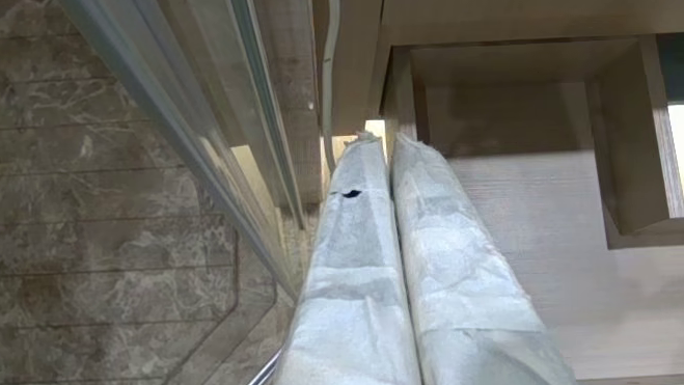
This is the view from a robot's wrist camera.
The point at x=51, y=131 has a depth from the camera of 1.010 m.
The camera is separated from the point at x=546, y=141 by 0.797 m.
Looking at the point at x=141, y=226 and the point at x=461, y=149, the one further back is the point at x=141, y=226.
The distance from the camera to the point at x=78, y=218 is 0.979 m.
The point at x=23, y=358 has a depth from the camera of 0.924 m.
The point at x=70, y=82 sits 1.029 m from the camera.
